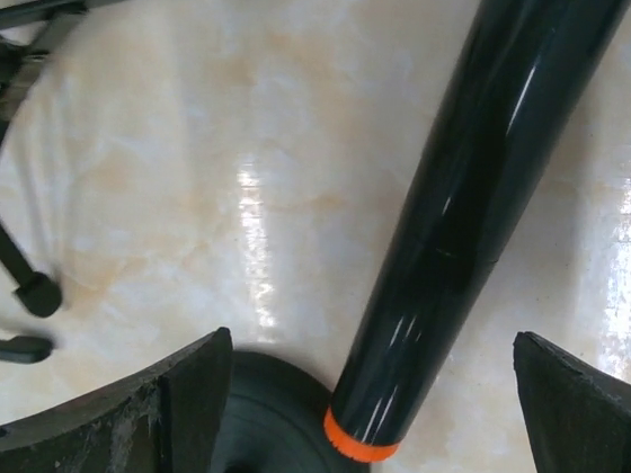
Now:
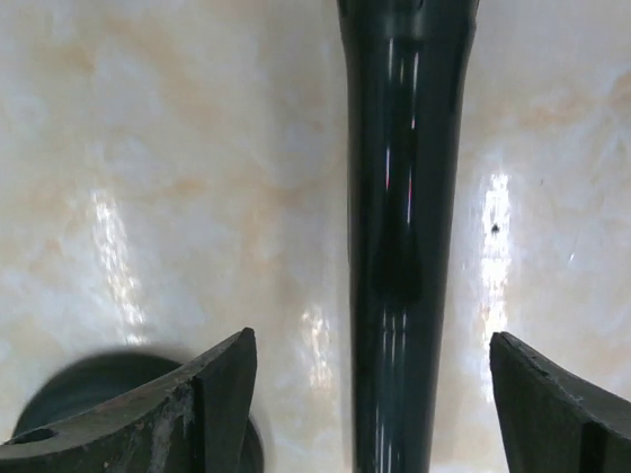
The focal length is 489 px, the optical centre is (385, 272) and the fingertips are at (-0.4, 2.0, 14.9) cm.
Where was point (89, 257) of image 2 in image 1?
[232, 259]
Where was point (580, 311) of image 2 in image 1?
out of view
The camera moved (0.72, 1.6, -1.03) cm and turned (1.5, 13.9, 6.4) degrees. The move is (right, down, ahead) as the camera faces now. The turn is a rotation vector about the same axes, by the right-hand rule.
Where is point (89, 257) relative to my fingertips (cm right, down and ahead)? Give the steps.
Match in image 1: (232, 259)
Lens distortion: small
Without the rotation = (232, 259) rotated by (-1.5, -13.9, -6.4) degrees = (88, 297)
Parallax in y = 297 - 257 = 40 px
Pixels from centre = 297 - 272 = 25 px
Depth = (focal length * move down - pixels from centre * move ahead) / parallax = (489 * 1.6 - 25 * (-1.03)) / 40 = (782.4 - (-25.75)) / 40 = 808.15 / 40 = 20.2 cm
Right of the camera ≈ -12.4 cm
Down from the camera ≈ -0.6 cm
Offset = (right, down, depth) - fingertips = (-12.4, -0.6, 20.2) - (-0.4, 2.0, 14.9) = (-12.0, -2.6, 5.3) cm
Between the fingers? no
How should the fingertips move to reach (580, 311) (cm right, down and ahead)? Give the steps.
Match in image 1: out of view, so can't triangulate
Estimated depth ≈ 20.7 cm
Right of the camera = (x - centre x) * depth / focal length = (580 - 385) * 20.7 / 489 = 8.3 cm
Down from the camera = (y - centre y) * depth / focal length = (311 - 272) * 20.7 / 489 = 1.7 cm
Offset = (right, down, depth) - fingertips = (8.3, 1.7, 20.7) - (-0.4, 2.0, 14.9) = (8.7, -0.3, 5.8) cm
Between the fingers? no
